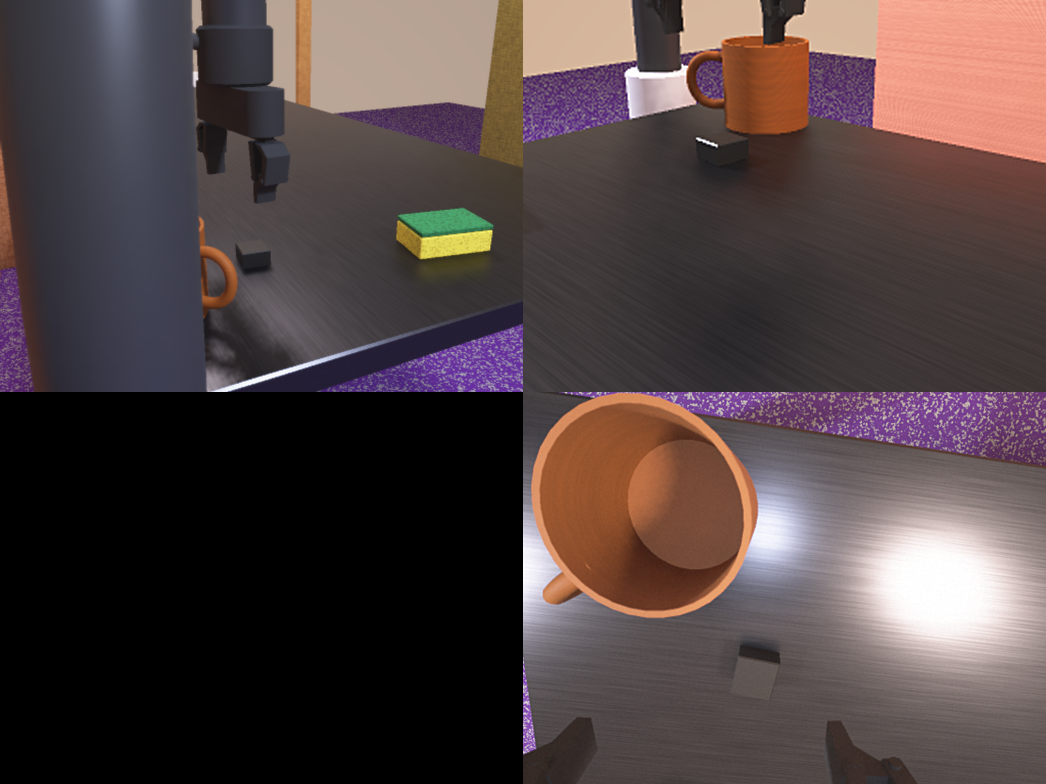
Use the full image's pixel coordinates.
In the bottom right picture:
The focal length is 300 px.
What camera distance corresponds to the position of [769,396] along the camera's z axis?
0.817 metres

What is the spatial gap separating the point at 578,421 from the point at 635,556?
0.266 feet

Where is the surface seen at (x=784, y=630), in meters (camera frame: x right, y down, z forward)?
(0.000, 0.032, 0.225)

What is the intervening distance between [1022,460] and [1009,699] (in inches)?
36.63

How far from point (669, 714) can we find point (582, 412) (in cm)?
21.5

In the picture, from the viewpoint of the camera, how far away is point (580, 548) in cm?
13.5

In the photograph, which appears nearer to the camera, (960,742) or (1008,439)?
(960,742)

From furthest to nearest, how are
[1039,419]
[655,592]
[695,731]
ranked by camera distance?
[1039,419], [695,731], [655,592]

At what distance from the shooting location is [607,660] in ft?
0.737

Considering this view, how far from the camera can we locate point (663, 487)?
0.187 meters

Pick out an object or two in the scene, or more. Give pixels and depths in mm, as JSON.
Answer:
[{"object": "block", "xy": [755, 672], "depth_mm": 213}, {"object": "mug", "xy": [641, 506], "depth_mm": 190}]

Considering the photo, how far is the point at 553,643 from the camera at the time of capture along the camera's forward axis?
0.716ft

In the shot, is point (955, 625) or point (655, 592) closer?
point (655, 592)

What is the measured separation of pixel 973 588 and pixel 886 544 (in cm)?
7.3

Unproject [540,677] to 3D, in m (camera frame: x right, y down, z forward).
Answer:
(-0.189, 0.069, 0.226)

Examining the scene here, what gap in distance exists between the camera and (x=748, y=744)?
0.254 meters

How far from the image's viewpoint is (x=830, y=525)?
20.4cm

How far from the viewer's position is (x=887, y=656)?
23.5 cm
